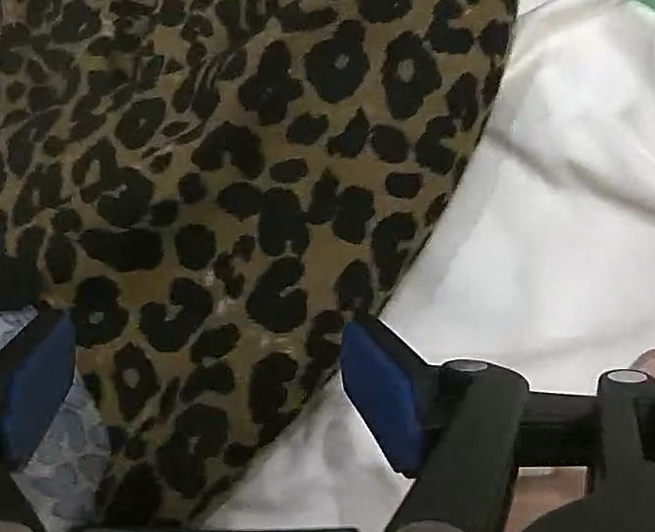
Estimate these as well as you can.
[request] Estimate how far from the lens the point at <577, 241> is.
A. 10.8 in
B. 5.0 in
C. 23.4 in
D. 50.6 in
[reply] A.
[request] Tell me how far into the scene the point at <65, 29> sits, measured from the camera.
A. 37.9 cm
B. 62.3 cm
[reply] A.
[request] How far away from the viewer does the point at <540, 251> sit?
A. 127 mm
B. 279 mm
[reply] B.
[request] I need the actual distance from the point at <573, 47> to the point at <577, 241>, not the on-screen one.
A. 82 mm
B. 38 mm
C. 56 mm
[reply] A.
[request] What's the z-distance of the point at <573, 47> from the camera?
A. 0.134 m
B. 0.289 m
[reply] B.
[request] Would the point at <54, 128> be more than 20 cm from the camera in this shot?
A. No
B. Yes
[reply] B.
